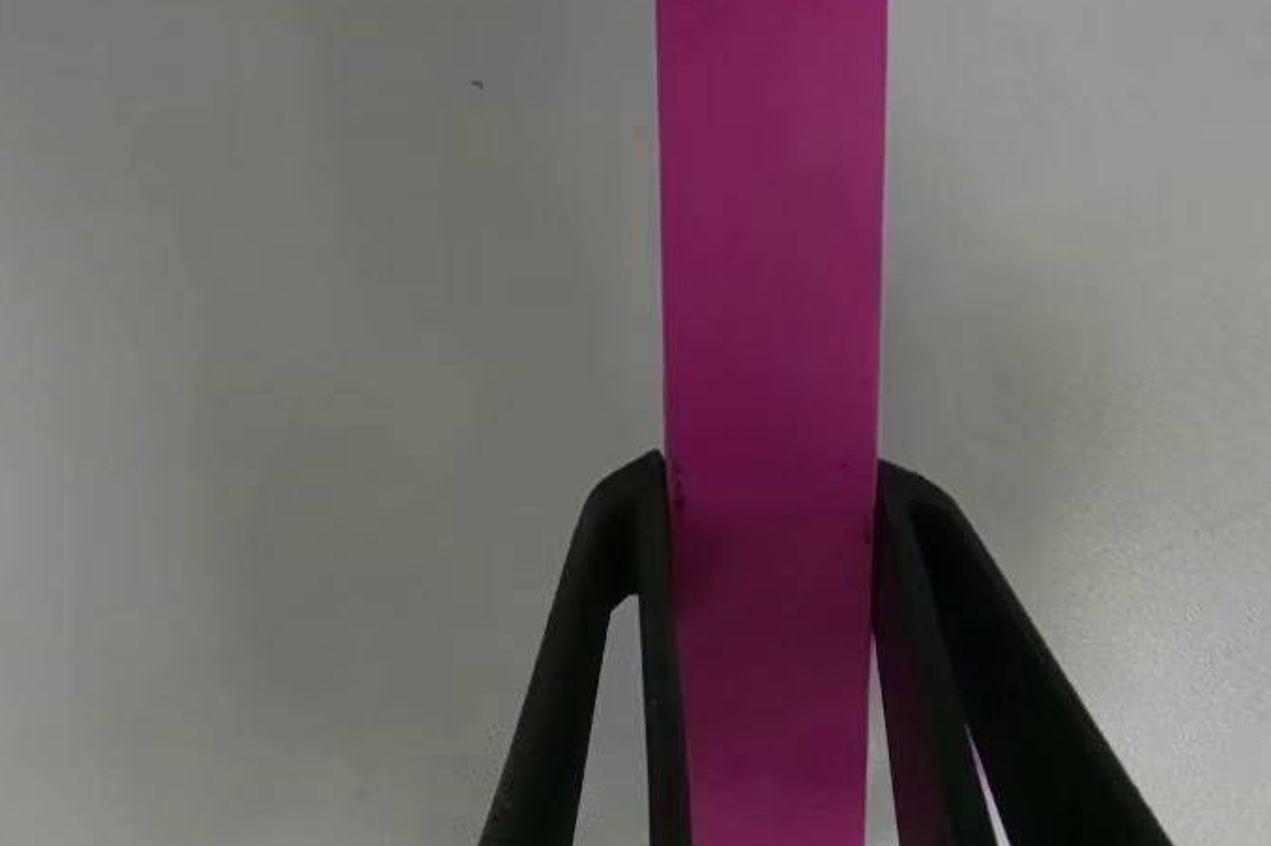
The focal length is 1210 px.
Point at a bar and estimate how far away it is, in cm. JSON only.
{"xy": [772, 262], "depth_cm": 11.1}
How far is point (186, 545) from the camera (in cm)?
15.5
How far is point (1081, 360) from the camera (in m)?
0.145
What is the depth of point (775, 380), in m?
0.115
